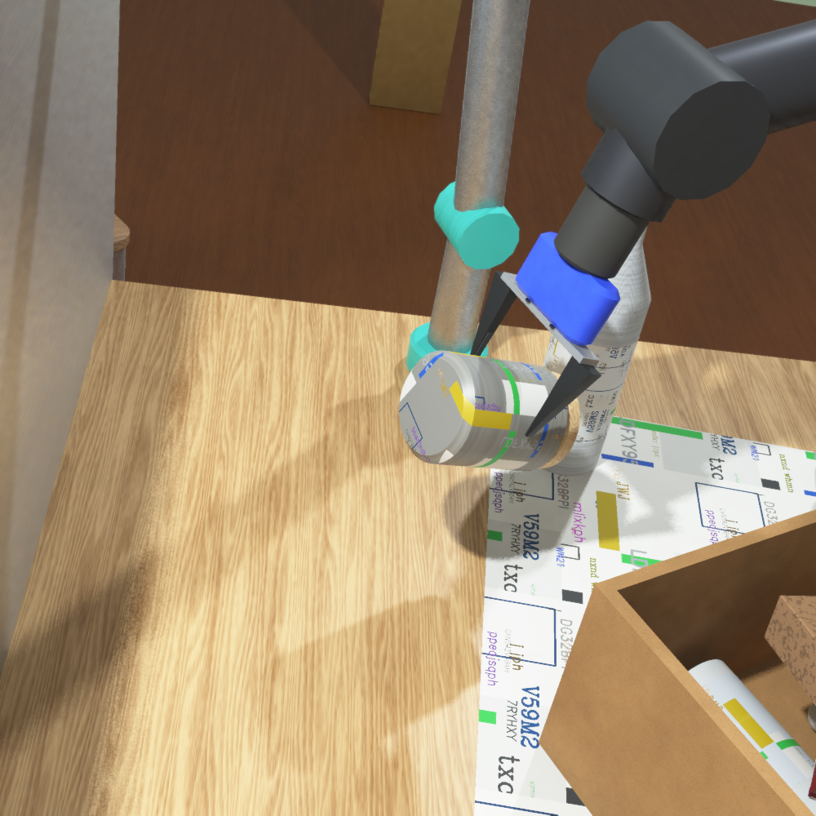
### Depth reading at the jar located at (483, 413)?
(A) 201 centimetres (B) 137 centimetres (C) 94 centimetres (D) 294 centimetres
C

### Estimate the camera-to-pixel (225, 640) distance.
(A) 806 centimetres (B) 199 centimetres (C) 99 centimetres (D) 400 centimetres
C

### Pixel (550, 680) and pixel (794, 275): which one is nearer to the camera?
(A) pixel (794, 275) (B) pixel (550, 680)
B

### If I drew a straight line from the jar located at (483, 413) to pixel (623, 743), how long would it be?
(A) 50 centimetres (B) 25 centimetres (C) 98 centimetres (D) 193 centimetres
B

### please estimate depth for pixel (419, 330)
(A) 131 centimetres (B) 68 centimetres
A

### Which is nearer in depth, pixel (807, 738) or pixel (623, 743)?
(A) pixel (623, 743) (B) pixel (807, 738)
A

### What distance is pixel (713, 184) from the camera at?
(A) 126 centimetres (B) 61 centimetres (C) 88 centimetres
C

